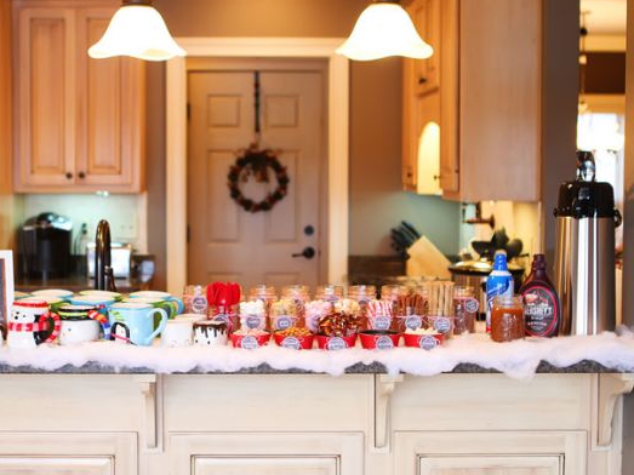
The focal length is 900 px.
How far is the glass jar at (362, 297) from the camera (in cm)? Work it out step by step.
Endpoints: (347, 294), (377, 294)
True size: about 8.5 cm
Apparent size = 377 - 347 = 30 px
Depth = focal length * true size / apparent size = 900 * 8.5 / 30 = 255.0 cm
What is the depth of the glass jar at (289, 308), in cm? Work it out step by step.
Endpoints: (289, 285), (289, 328)
True size: about 11.9 cm
Apparent size = 328 - 285 = 43 px
Depth = focal length * true size / apparent size = 900 * 11.9 / 43 = 249.1 cm
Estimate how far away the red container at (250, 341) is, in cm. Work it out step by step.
Endpoints: (229, 340), (269, 340)
True size: about 10.5 cm
Apparent size = 269 - 229 = 40 px
Depth = focal length * true size / apparent size = 900 * 10.5 / 40 = 236.2 cm
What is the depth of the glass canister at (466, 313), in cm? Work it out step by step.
Endpoints: (466, 286), (466, 333)
True size: about 13.4 cm
Apparent size = 333 - 286 = 47 px
Depth = focal length * true size / apparent size = 900 * 13.4 / 47 = 256.6 cm
